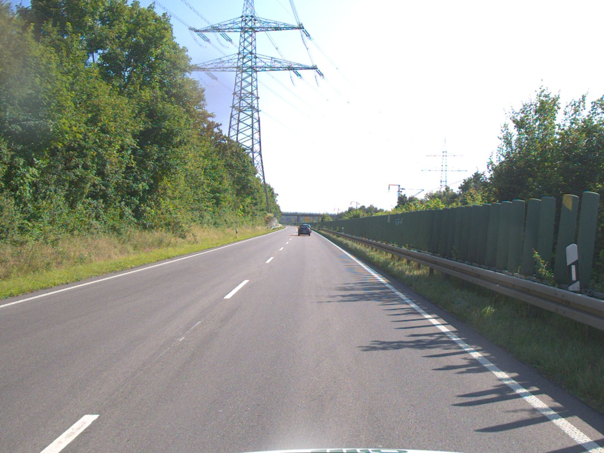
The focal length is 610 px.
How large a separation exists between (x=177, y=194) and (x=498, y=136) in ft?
99.9

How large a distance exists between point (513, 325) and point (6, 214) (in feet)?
52.5

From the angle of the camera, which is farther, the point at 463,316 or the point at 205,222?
the point at 205,222

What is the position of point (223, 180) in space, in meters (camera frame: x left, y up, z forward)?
(8.62, 4.80, 67.43)

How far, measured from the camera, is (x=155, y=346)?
7686mm

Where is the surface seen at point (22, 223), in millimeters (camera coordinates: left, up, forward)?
(9413, 91, 20987)

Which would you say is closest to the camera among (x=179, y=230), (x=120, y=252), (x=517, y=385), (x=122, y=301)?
(x=517, y=385)

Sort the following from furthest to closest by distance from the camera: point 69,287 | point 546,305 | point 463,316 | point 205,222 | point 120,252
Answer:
1. point 205,222
2. point 120,252
3. point 69,287
4. point 463,316
5. point 546,305

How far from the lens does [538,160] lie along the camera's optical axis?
52.8 feet

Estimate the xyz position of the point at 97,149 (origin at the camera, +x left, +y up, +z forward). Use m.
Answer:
(8.40, 3.02, 25.46)

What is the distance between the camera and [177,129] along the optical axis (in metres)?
34.2

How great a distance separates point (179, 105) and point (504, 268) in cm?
3316

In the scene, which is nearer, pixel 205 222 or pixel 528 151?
pixel 528 151

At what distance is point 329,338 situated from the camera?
8.29 metres

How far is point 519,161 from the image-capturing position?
16.2 metres

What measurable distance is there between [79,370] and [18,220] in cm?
1561

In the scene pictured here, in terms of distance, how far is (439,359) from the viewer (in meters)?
7.04

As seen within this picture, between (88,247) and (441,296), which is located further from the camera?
(88,247)

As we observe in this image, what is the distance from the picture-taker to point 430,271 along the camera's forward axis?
17375 mm

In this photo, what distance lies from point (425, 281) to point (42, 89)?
14.0 metres

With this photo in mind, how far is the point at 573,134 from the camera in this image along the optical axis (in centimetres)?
1432

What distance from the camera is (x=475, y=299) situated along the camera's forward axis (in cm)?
1151

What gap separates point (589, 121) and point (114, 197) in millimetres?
22423
